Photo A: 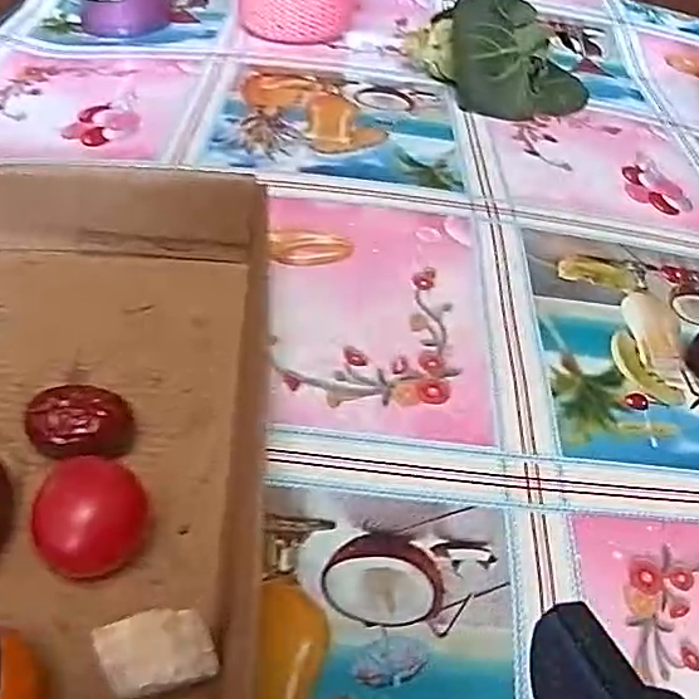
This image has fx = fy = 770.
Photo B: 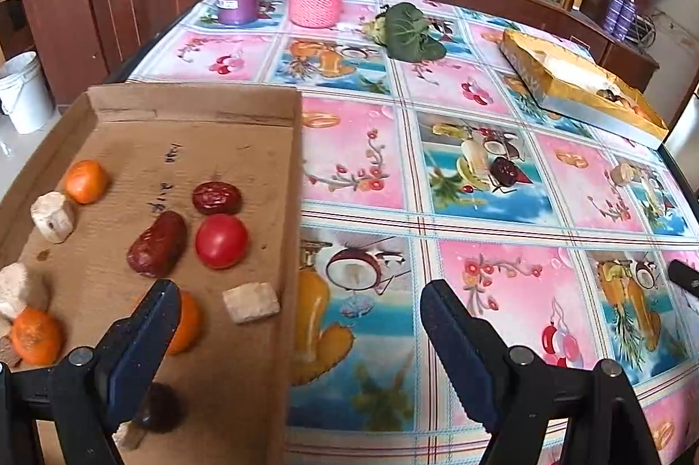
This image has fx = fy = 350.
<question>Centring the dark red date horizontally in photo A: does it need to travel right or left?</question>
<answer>right</answer>
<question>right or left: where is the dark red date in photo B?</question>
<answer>left</answer>
